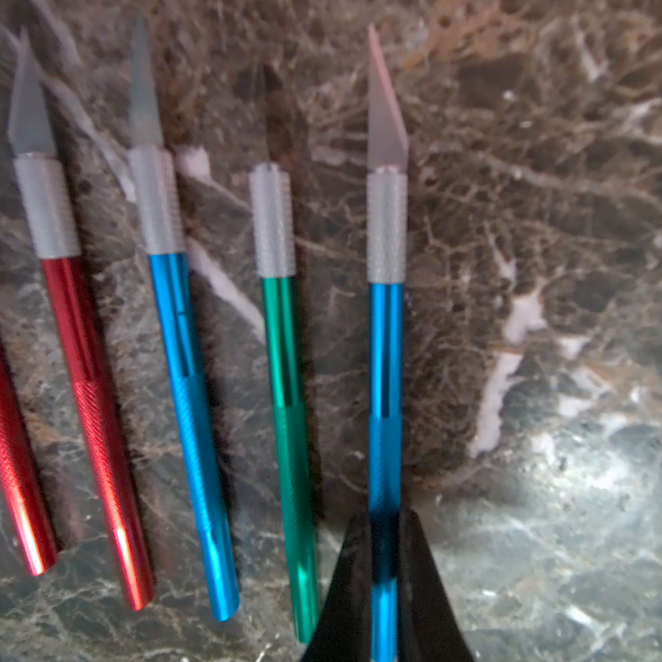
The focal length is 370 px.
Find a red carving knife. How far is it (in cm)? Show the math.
Position in the image: (38, 169)
Opposite edges: (15, 75), (146, 604)
Size in pixels = √((146 − 15)² + (604 − 75)²) = 545 px
Physical size ≈ 13.0 cm
Distance from the camera = focal length × physical size / size in pixels = 370 × 13.0 / 545 = 8.8 cm
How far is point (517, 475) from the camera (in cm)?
9.0
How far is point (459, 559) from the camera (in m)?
0.10
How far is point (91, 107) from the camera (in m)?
0.08
